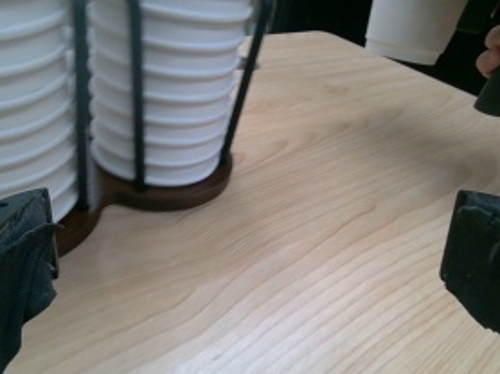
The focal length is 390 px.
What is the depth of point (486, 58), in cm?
29.7
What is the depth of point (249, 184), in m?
0.279
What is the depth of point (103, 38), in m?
0.198
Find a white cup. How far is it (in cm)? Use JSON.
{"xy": [416, 11], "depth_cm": 29.4}
